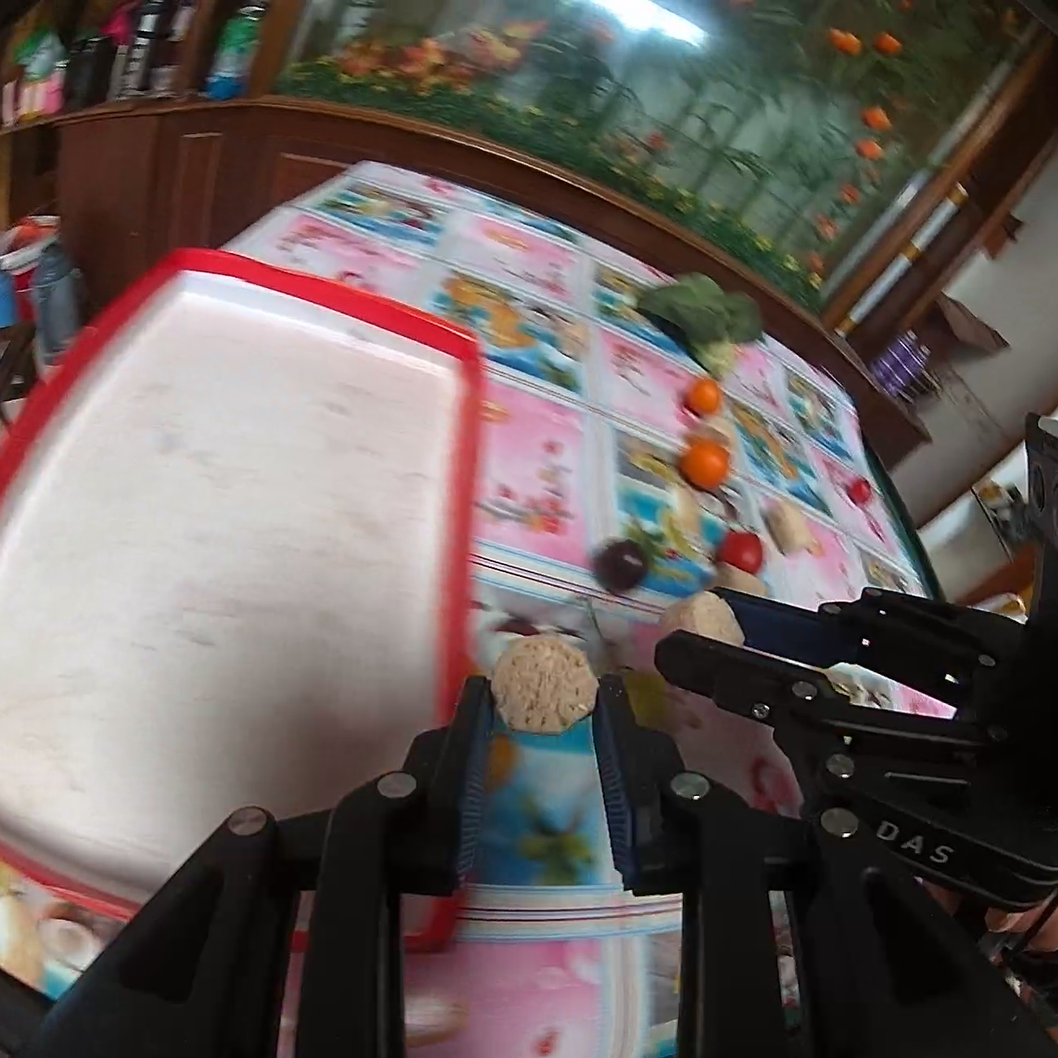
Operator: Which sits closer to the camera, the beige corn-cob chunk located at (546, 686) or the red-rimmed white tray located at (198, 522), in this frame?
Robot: the beige corn-cob chunk
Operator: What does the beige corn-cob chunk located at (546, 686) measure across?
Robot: 2.4 cm
